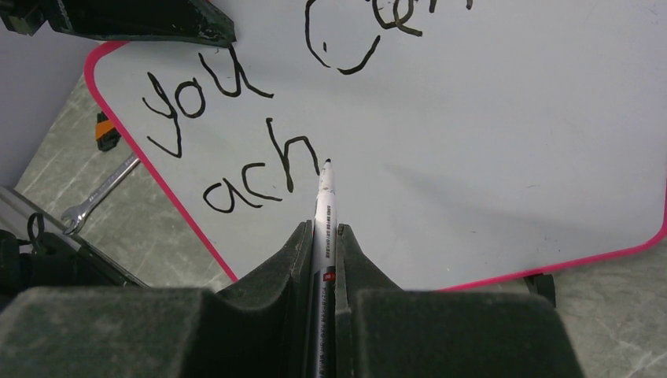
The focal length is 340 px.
### Who's closer to the camera, point x=623, y=109 or point x=242, y=240?
point x=623, y=109

### For this image, determine the depth of point x=534, y=246.
~26.5cm

### What's the z-distance of point x=251, y=172 from the camera?
~25.7cm

### How far into the scene is point x=573, y=178, counting from the camera?
~23.4cm

### Along the viewing direction, how far away is point x=378, y=50?
~20.6cm

### I'd like the distance from the camera to point x=624, y=207.
~24.1cm

